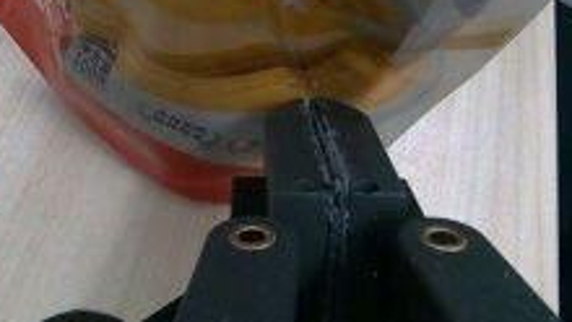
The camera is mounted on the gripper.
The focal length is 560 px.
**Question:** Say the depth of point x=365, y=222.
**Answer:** The depth is 79 mm.

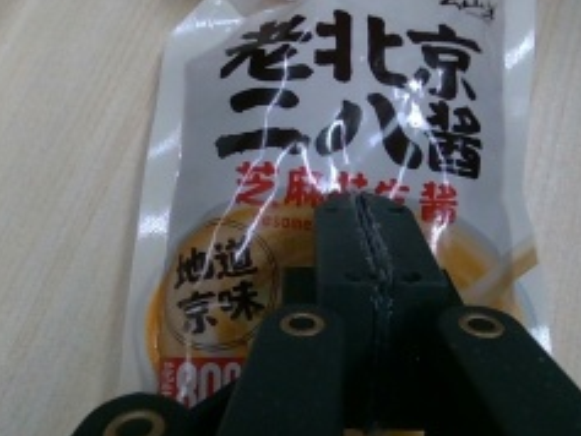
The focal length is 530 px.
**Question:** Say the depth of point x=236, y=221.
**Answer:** The depth is 102 mm.

